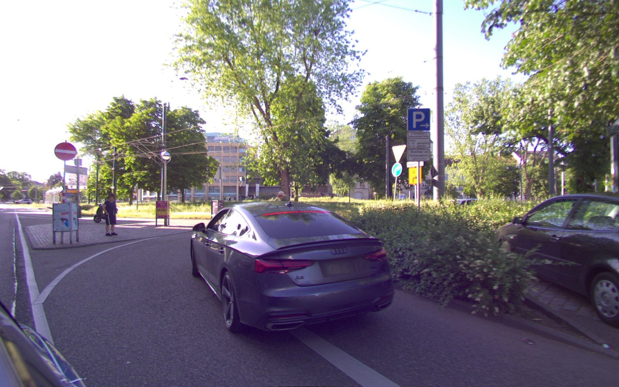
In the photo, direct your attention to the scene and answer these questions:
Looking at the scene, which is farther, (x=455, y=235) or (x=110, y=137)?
(x=110, y=137)

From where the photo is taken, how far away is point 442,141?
201 feet

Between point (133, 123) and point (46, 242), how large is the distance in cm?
2977

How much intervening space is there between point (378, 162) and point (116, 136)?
29.9 meters

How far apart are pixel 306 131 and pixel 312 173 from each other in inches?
172

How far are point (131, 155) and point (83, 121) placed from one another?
20.9m

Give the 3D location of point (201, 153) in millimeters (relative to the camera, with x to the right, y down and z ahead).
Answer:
(-16240, -5928, 50526)

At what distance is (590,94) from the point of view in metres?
8.09

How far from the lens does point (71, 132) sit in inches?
1923

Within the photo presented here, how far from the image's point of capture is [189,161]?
42.2 metres

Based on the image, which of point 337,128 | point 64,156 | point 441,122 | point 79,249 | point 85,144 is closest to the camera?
point 79,249

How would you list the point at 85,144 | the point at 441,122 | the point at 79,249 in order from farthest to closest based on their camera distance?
1. the point at 441,122
2. the point at 85,144
3. the point at 79,249

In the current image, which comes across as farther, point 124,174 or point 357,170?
point 124,174

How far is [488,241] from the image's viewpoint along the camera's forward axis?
14.1ft

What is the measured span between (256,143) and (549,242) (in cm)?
2954

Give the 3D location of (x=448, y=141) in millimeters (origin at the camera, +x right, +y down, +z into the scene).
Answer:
(25580, -8845, 57007)

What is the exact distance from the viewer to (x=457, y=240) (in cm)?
443

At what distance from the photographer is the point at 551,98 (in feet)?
26.4

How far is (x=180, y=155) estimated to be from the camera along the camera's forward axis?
36.9 meters

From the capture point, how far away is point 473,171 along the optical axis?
57.4 m

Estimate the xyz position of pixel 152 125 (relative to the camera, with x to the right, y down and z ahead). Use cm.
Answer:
(-1734, -741, 3666)

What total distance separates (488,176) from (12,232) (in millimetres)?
60534
